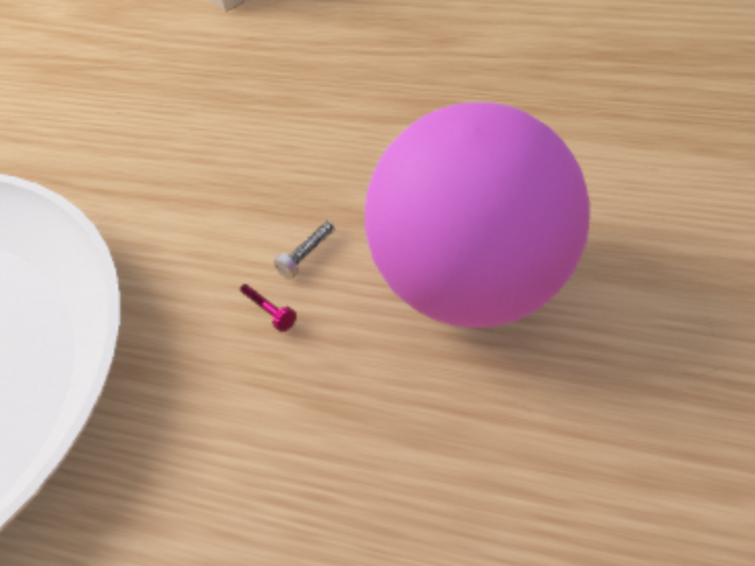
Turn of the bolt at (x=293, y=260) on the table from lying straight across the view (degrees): 49 deg
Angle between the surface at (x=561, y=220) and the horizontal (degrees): 65 deg
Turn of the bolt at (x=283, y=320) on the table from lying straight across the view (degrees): 45 deg
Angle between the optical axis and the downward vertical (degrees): 42 deg
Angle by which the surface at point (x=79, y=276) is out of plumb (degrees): 51 deg
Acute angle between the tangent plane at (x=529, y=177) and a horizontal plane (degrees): 37 deg
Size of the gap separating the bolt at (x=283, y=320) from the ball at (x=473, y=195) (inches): 1.1 inches
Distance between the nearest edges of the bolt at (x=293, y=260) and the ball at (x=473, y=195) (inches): 1.0 inches
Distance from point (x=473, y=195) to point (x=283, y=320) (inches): 2.8 inches
